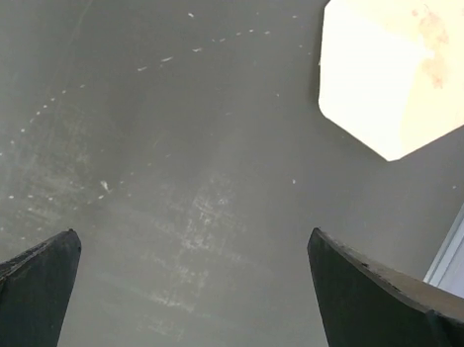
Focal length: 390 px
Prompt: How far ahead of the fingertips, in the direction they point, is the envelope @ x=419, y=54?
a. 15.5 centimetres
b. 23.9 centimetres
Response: b. 23.9 centimetres

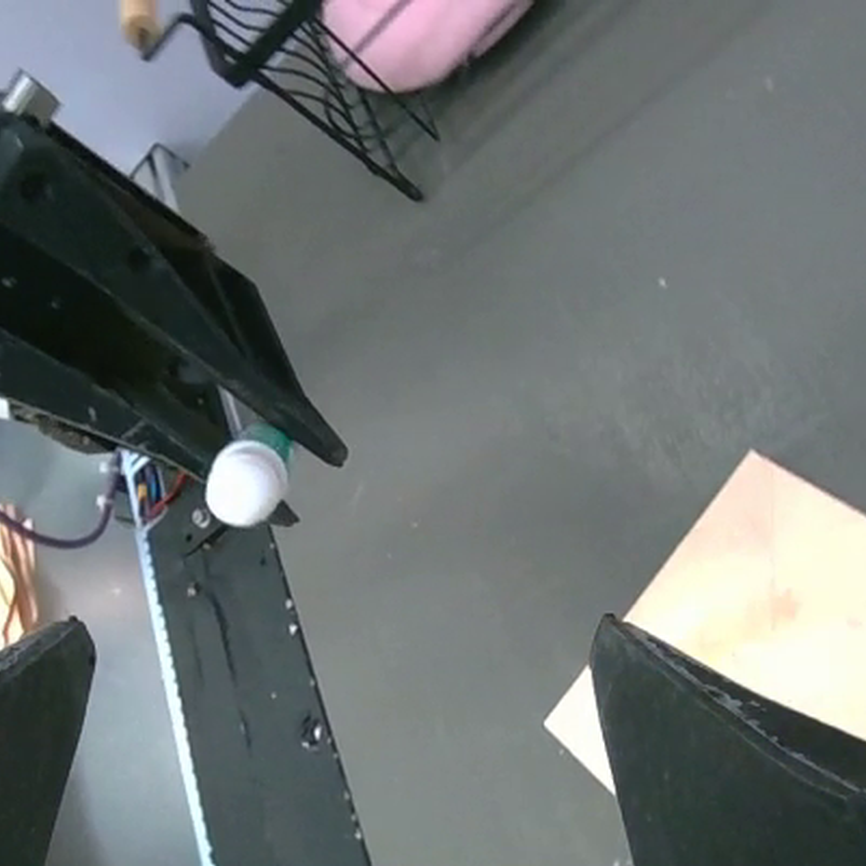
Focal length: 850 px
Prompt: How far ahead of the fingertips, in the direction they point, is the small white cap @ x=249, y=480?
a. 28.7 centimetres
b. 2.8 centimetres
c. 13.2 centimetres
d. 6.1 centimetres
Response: d. 6.1 centimetres

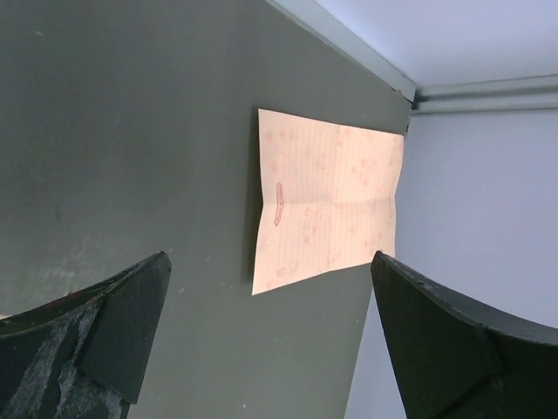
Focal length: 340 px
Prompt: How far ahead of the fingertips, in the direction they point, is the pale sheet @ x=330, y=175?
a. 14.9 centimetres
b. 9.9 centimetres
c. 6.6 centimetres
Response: a. 14.9 centimetres

